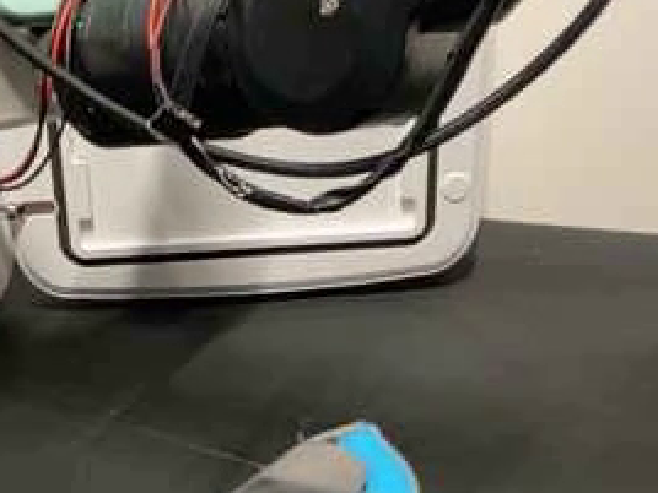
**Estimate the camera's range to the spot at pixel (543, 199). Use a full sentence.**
In this image, the depth of the spot at pixel (543, 199) is roughly 76.4 cm.

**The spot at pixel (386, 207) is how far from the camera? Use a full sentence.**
The distance from the camera to the spot at pixel (386, 207) comes out to 63.8 cm.

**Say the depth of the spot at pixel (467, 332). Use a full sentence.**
Measured from the camera, the spot at pixel (467, 332) is 58.9 cm away.

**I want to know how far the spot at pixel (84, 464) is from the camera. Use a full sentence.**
From the viewpoint of this photo, the spot at pixel (84, 464) is 45.4 cm away.

